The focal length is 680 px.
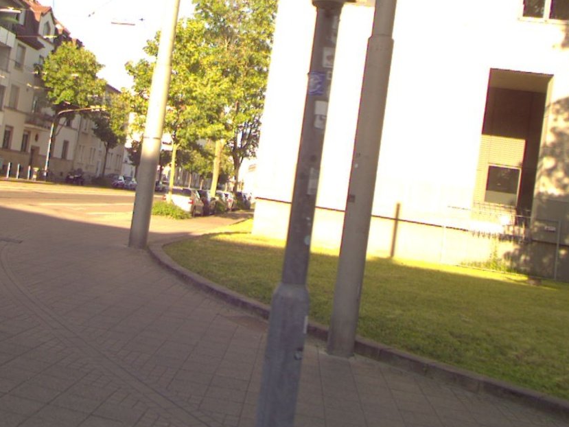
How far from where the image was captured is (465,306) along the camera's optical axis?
12098 mm

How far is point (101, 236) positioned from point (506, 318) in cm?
915

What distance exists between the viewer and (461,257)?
23.8 m

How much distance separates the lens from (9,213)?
1819 centimetres

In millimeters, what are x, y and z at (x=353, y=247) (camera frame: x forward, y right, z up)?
(7257, 679, -328)

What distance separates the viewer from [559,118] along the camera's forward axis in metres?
23.6

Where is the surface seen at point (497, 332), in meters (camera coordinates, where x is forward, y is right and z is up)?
(9.87, 2.77, -1.51)

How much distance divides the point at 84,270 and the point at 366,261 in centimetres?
497

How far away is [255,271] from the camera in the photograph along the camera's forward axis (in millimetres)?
12722

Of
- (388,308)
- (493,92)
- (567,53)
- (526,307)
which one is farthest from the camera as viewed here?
(493,92)

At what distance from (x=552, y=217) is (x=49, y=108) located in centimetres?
4529

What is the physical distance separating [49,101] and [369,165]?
154 feet

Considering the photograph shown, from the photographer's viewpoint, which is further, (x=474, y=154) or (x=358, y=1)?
(x=474, y=154)

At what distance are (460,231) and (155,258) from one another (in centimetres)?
1372

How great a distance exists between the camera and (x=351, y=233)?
7.26 m

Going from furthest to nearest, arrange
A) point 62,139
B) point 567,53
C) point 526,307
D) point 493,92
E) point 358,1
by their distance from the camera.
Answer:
point 62,139 → point 493,92 → point 567,53 → point 526,307 → point 358,1

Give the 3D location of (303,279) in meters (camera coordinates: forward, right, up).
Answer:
(12.51, 0.28, -1.12)

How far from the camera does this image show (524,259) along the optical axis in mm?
23750

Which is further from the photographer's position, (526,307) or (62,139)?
(62,139)

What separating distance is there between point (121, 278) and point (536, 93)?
72.1ft

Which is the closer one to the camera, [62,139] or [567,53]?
[567,53]

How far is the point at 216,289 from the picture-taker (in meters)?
9.75

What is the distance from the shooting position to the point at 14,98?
50115mm
